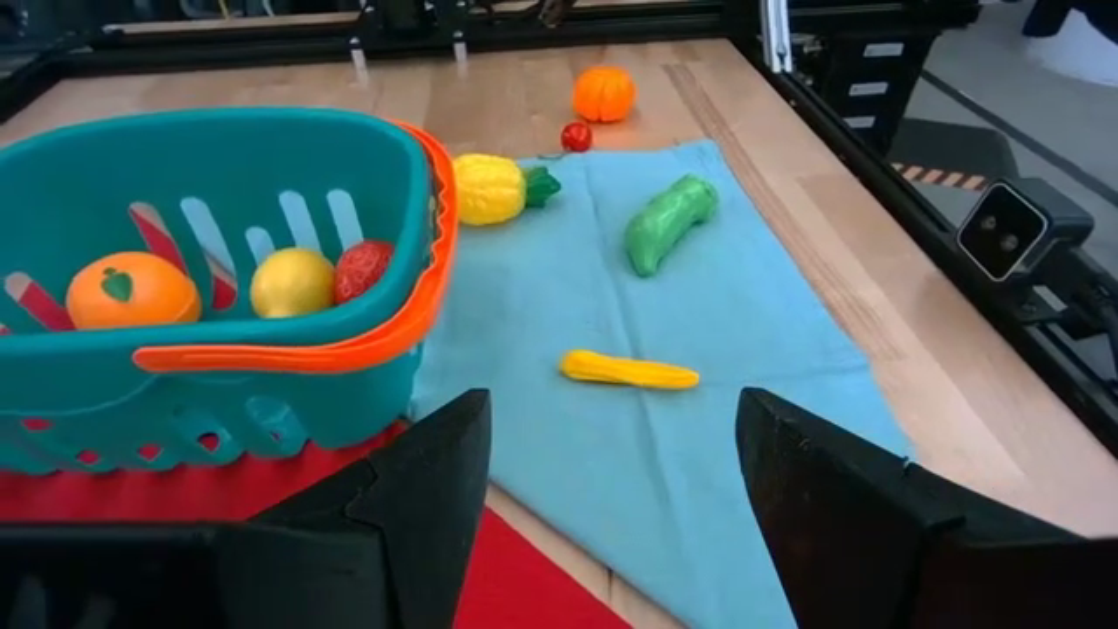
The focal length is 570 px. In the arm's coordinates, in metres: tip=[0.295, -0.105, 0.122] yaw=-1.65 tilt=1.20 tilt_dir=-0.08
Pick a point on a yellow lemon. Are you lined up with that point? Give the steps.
Yellow lemon: pixel (292, 282)
Spot straight below the gripper: below the image
Error right in the image ≈ -0.149 m
Error up in the image ≈ 0.159 m
Image right, in the arm's axes = (cos(yaw), sin(yaw)) = (cos(-1.65), sin(-1.65)) = (-0.079, -0.997)
Image up, in the arm's axes = (-sin(yaw), cos(yaw)) = (0.997, -0.079)
Move = error right × image right + error up × image up = -0.149 × (-0.079, -0.997) + 0.159 × (0.997, -0.079) = (0.170, 0.136) m
New position = tip + move = (0.295, -0.105) + (0.170, 0.136) = (0.465, 0.031) m
Length of the move = √(0.170² + 0.136²) = 0.218 m
Lined up (within 0.02 m)? 0.218 ≥ 0.02, so no
